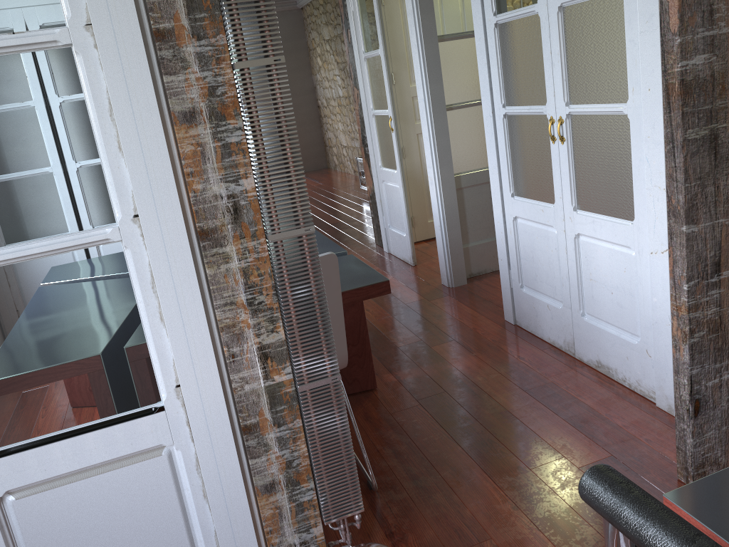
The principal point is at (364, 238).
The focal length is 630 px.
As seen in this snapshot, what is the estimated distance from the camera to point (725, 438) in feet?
6.61

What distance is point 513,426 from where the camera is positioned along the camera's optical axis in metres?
2.51

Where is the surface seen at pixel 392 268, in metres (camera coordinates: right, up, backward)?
(0.22, -0.23, -4.85)

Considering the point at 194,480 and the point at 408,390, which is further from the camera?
the point at 408,390

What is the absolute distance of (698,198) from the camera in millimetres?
1799

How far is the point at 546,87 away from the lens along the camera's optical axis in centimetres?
273

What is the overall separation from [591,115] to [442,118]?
4.99 feet

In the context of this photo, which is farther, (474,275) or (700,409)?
(474,275)

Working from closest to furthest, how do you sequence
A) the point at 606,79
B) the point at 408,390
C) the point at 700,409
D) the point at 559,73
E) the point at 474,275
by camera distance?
the point at 700,409, the point at 606,79, the point at 559,73, the point at 408,390, the point at 474,275

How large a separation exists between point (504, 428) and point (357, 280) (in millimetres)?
830

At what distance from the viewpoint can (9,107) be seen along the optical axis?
132 cm

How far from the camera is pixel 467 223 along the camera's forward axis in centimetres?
428

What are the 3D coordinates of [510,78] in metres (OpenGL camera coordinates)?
(0.70, 0.76, -3.01)

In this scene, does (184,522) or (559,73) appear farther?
(559,73)

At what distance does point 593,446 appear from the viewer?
2.31m

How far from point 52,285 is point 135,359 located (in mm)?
254

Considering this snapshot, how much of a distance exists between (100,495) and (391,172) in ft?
11.7

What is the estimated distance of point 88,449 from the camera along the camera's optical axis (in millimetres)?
1489

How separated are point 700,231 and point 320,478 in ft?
4.20

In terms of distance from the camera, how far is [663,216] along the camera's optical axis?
2237 millimetres

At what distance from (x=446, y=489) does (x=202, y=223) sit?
135 centimetres

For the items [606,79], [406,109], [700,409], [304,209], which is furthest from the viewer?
[406,109]

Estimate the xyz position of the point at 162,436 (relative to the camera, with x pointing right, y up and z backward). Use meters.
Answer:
(-0.49, -0.49, -1.54)
